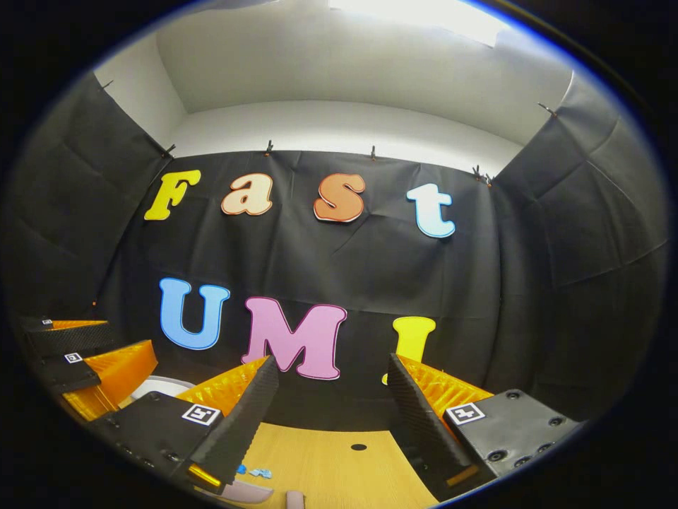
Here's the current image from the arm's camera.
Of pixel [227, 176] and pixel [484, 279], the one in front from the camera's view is pixel [484, 279].
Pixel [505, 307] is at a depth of sixty-seven centimetres.
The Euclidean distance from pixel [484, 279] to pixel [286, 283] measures seventy-four centimetres.
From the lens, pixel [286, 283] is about seventy-six centimetres away.
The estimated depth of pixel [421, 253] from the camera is seventy-seven centimetres.
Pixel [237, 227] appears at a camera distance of seventy-eight centimetres.
